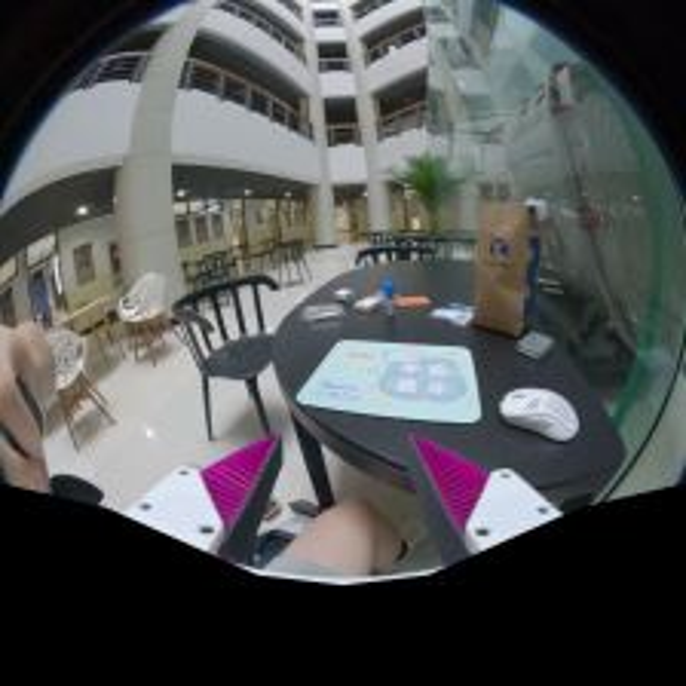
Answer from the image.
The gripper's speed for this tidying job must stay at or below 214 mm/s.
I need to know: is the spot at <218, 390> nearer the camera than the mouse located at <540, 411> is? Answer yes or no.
no

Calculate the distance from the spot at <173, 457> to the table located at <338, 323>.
~1.258 m

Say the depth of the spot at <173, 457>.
~1.150 m

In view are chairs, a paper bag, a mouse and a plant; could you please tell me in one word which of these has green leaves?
Plant

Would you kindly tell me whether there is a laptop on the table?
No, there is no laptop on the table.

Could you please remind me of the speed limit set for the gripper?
The gripper's speed limit is 214 mm/s.

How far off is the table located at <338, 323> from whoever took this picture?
~0.649 m

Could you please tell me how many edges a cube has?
Twelve edges

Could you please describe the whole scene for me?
A dark round table stands in a bright indoor atrium, with a light mint mat, a white computer mouse, a brown paper bag and some small items on it. Around it are black and white chairs, and several floors with balconies rise in the background. A gripper with two pink-and-black fingers reaches in from the bottom of the view.

